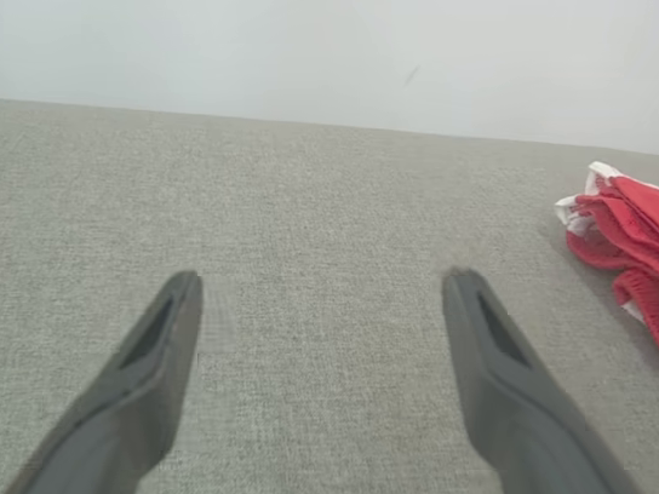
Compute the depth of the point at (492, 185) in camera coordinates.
0.391 meters
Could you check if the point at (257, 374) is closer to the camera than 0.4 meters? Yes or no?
yes
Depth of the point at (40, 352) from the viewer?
0.208 meters
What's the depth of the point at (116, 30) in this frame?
0.546 meters
